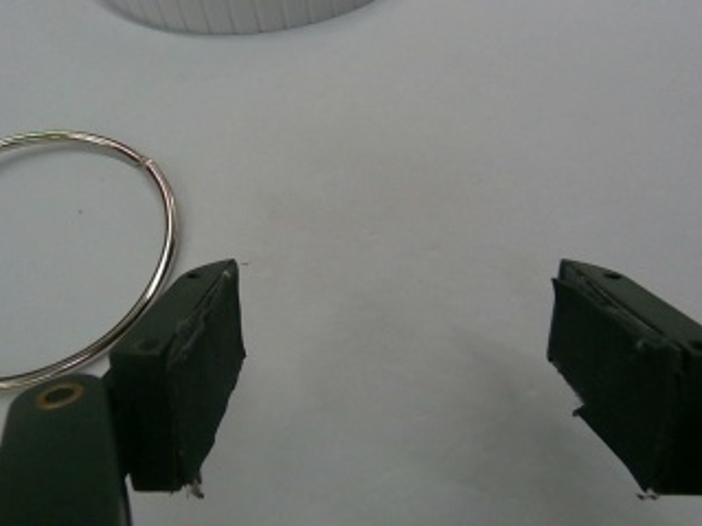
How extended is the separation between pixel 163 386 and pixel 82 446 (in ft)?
0.038

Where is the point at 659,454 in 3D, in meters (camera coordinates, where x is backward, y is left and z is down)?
(-0.068, -0.044, 0.028)

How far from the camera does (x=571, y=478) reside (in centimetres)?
11.0

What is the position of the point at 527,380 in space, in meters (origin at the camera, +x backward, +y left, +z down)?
(-0.122, -0.045, 0.030)

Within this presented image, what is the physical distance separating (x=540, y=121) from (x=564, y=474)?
0.374 feet

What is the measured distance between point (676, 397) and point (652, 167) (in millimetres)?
116

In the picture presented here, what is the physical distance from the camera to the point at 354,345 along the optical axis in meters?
0.128

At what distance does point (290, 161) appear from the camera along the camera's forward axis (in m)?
0.160

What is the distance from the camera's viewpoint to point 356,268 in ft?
0.457

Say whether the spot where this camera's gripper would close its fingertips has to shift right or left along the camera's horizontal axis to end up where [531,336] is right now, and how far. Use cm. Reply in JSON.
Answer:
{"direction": "right", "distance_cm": 3.9}

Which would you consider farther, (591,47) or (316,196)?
(591,47)

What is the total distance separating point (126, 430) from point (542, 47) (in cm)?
19.2

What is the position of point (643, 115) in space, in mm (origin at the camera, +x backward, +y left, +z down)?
(-165, -103, -52)

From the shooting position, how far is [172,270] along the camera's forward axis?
141 mm

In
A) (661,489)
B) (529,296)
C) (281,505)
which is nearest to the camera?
(661,489)

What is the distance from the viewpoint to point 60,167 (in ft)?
0.533

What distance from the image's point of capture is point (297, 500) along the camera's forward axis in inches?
4.33

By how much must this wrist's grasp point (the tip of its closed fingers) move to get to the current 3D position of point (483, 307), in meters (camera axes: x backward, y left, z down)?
(-0.020, -0.027, 0.006)

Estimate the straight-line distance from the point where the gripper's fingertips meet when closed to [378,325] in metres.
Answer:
0.021

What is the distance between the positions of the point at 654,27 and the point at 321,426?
0.199 meters

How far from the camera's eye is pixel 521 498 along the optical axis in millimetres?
109

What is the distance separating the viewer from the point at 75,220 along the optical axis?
0.151m

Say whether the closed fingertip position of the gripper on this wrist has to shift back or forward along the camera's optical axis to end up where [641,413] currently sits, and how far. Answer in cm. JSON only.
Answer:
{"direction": "back", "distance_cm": 4.2}

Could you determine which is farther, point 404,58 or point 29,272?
point 404,58

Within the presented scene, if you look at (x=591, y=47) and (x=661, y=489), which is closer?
(x=661, y=489)

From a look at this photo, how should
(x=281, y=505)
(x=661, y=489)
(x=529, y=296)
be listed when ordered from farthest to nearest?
(x=529, y=296), (x=281, y=505), (x=661, y=489)

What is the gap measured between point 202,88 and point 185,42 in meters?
0.030
